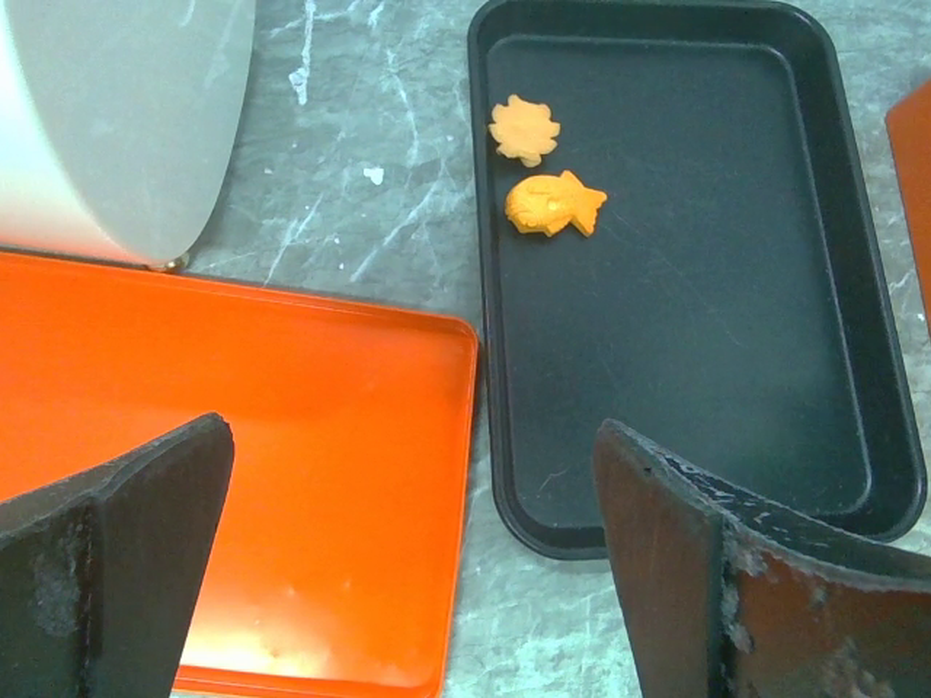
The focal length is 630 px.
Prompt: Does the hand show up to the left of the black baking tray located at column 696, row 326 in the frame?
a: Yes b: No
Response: a

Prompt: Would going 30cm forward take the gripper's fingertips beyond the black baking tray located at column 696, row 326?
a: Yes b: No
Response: a

